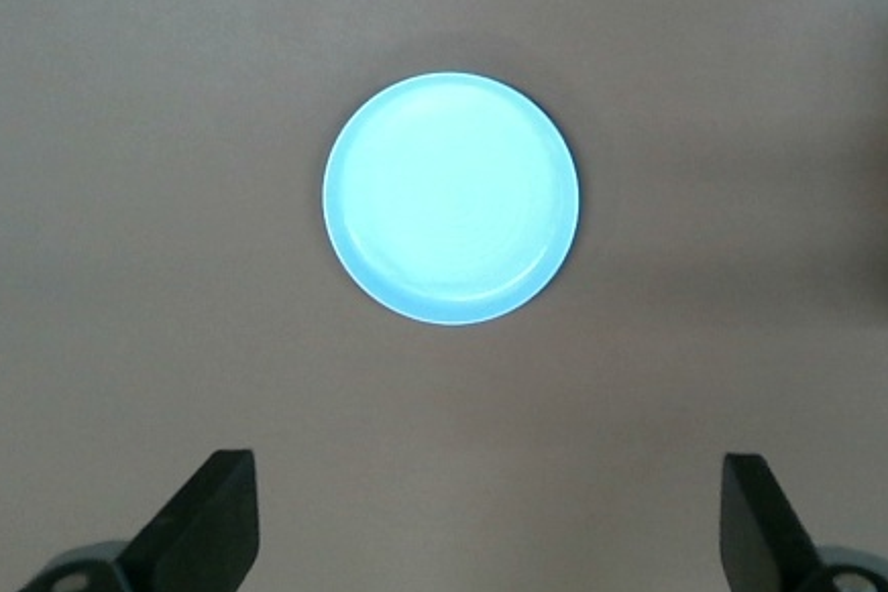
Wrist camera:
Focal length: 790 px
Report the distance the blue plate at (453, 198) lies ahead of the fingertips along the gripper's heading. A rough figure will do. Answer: 43 cm more.
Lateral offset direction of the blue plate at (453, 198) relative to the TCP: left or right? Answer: The answer is left.
